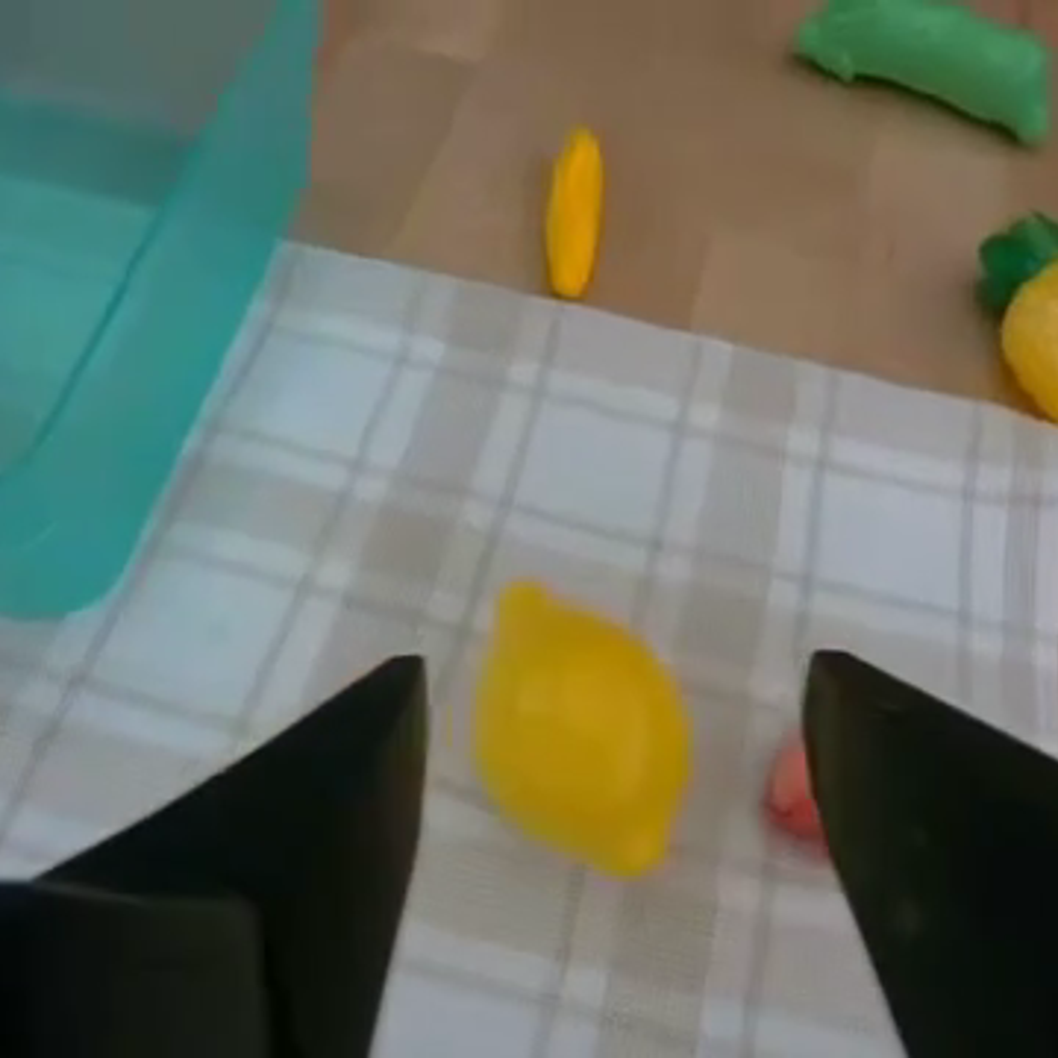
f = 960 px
How far away does the teal tupperware sit from the point where this was shot, in inches? Number only.
Answer:
11.1
Tell me if the lemon at column 580, row 724 is wider than 3 inches. True or false?
Answer:
False.
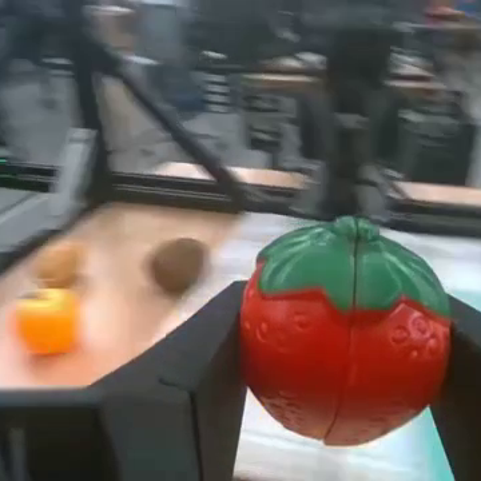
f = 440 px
How far away does the small dark bumpy ball at column 178, row 261 sit from the point where this was shot, in inches? Number only.
Answer:
17.3
Tell me if the small dark bumpy ball at column 178, row 261 is wider than 3 inches. True or false?
Answer:
False.
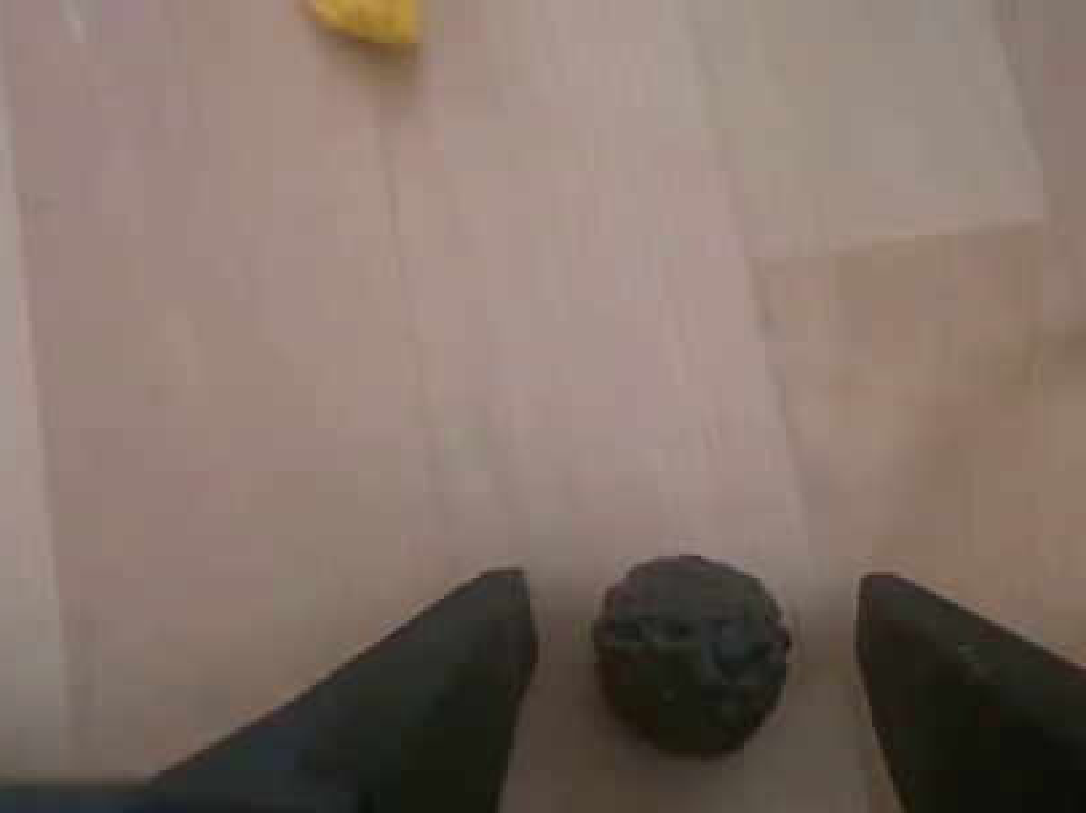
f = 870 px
How far away does the small dark bumpy ball sit from the point where this was shot, in inches? Number only.
Answer:
4.0
